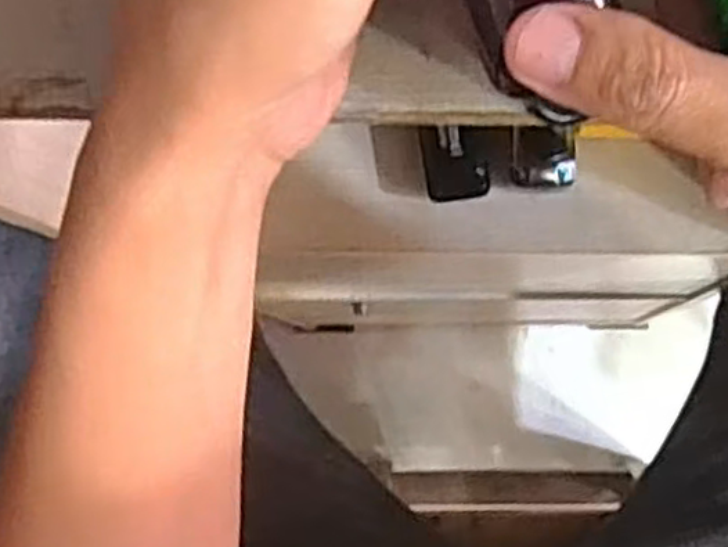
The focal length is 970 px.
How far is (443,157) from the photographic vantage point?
51.5 cm

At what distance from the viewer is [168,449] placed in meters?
0.284

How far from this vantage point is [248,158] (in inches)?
9.68

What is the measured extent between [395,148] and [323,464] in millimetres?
216

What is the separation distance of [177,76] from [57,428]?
10.6 cm

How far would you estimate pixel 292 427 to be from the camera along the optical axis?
0.661 meters

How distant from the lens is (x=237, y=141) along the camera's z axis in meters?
0.233

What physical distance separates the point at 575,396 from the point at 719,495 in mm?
595

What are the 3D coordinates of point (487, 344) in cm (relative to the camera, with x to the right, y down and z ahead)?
(14.9, 8.2, 114.3)

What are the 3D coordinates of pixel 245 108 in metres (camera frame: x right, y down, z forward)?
(-0.026, -0.037, 0.220)

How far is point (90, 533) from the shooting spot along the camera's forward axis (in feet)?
0.943

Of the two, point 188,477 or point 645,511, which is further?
point 645,511

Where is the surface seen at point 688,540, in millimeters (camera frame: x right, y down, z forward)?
(182, 149, 534)

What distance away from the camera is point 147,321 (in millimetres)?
257

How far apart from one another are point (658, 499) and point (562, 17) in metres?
0.418

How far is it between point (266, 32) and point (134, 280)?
7.7 centimetres

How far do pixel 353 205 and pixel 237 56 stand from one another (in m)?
0.354

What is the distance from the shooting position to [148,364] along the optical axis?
0.265 metres

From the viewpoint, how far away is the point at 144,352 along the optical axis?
26.2 centimetres
